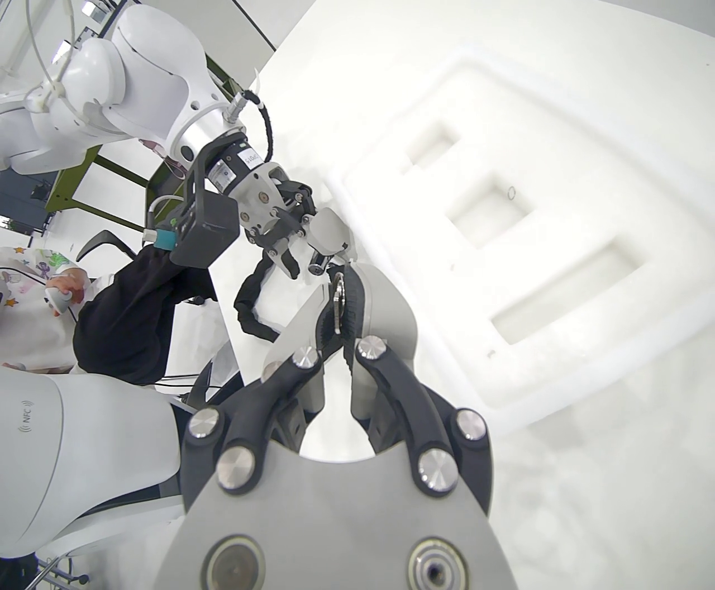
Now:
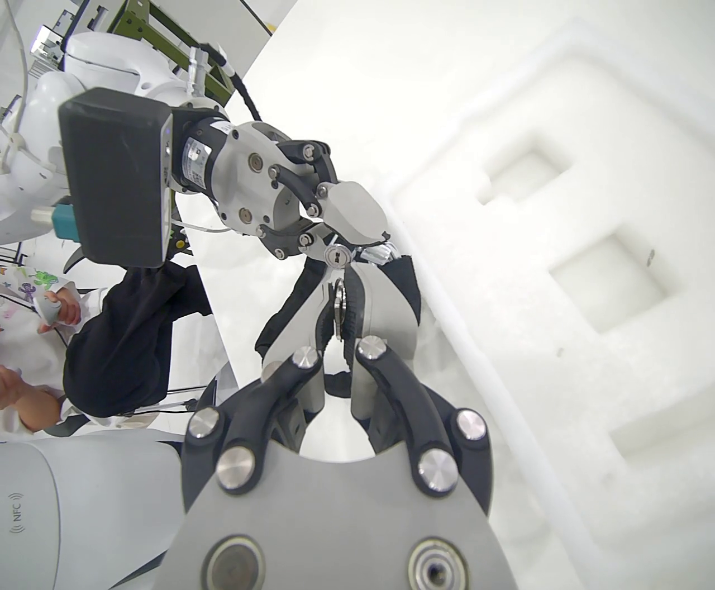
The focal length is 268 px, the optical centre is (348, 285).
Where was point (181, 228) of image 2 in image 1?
hidden
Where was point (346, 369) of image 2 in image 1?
hidden
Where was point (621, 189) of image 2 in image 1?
[492, 152]
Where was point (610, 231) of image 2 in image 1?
[483, 181]
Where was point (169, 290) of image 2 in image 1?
[174, 270]
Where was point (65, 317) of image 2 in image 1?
[74, 300]
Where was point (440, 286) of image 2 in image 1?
[374, 231]
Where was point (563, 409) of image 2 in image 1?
[449, 304]
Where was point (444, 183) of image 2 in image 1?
[381, 160]
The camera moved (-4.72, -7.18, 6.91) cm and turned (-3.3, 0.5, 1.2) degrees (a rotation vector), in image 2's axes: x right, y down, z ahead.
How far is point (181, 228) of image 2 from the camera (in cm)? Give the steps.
In image 1: hidden, so can't triangulate
Depth ≈ 70.3 cm
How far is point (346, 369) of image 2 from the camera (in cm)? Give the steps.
In image 1: hidden, so can't triangulate
Depth ≈ 27.6 cm
